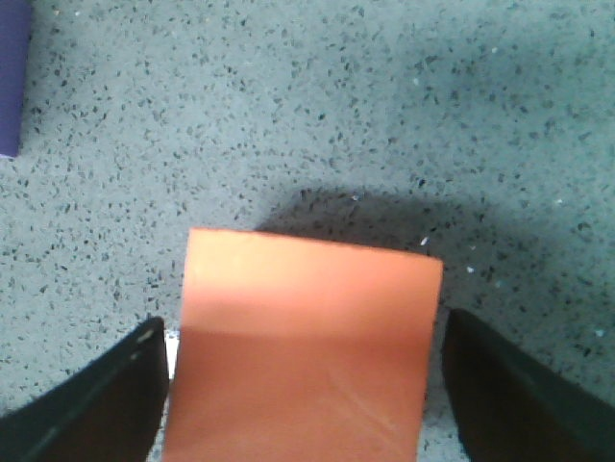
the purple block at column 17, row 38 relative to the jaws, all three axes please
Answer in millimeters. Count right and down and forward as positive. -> (-111, -72, 93)
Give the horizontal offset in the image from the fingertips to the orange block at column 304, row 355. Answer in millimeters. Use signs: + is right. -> -3
